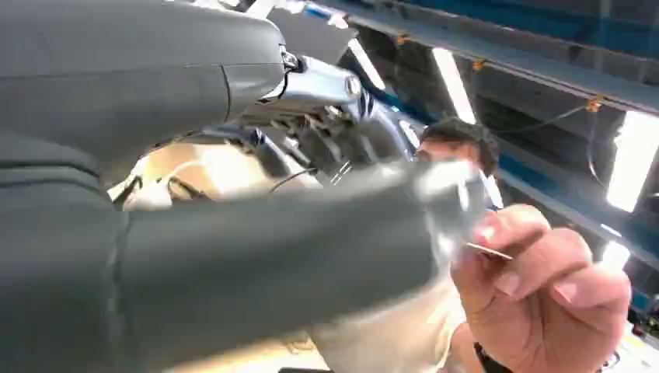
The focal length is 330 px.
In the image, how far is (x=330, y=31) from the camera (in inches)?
24.74
